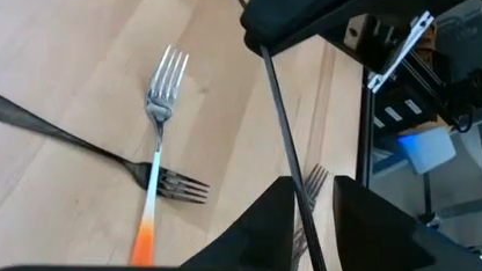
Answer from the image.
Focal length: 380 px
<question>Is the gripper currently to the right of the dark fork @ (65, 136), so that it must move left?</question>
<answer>Yes.</answer>
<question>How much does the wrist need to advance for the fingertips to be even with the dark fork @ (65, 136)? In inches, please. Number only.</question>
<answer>5.9</answer>
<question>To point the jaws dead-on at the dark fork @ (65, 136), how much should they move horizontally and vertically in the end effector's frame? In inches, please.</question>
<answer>6.3 left; 1.6 down</answer>
